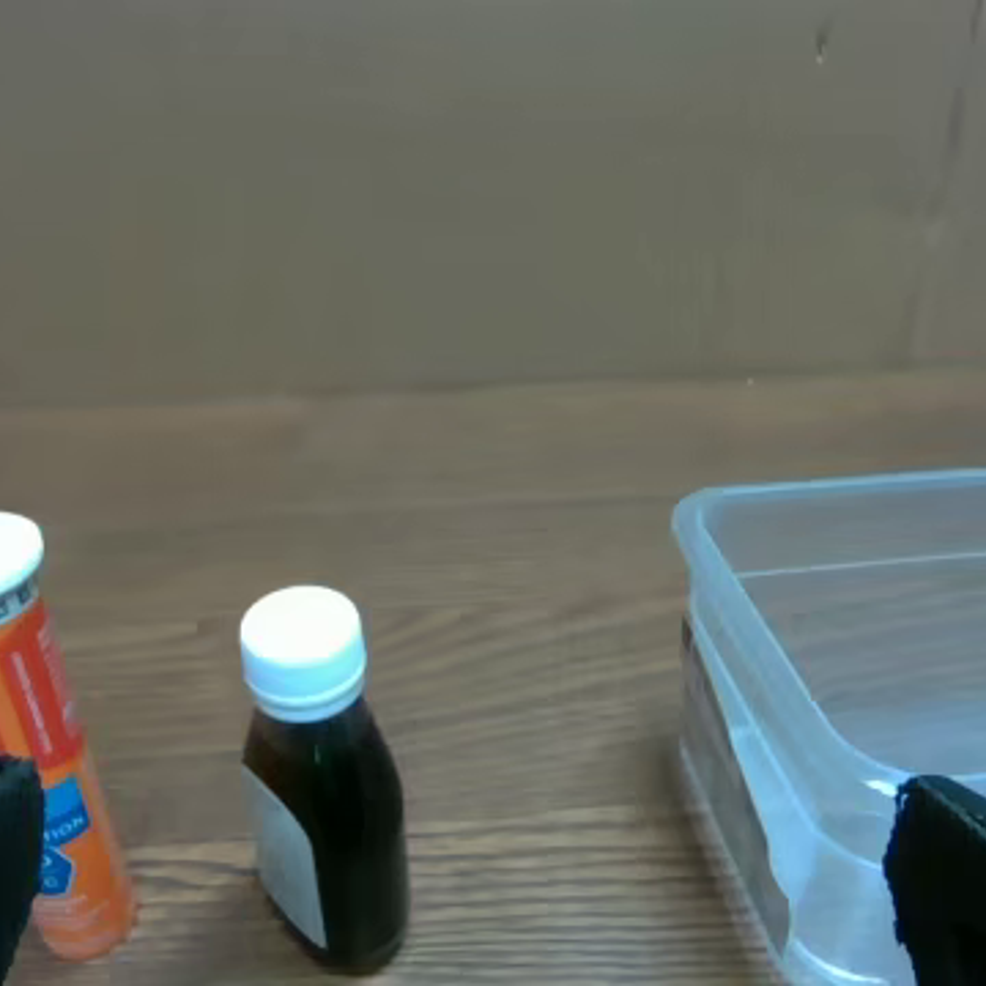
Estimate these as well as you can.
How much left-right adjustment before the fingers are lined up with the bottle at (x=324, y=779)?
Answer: Around 3.4 cm to the left.
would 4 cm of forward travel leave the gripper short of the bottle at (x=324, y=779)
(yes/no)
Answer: yes
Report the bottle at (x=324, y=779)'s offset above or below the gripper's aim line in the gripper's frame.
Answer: Go 8.8 cm down.
